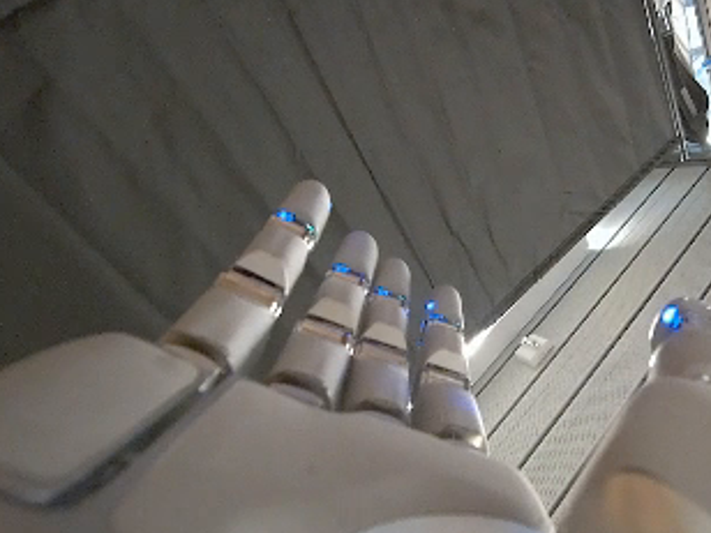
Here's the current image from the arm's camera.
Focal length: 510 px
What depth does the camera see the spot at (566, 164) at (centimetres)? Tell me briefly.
Relative to the camera, the spot at (566, 164) sits at a depth of 106.6 cm.
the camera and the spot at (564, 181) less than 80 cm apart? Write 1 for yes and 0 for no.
0
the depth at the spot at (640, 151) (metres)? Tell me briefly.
From where the picture was taken, the spot at (640, 151) is about 1.137 m away.
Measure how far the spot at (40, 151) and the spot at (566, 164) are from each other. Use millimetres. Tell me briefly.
The 3D distance between the spot at (40, 151) and the spot at (566, 164) comes to 900 mm.
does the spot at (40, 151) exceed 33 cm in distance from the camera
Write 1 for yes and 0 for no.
1
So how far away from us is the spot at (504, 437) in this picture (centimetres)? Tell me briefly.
From the lens, the spot at (504, 437) is about 181.5 cm away.
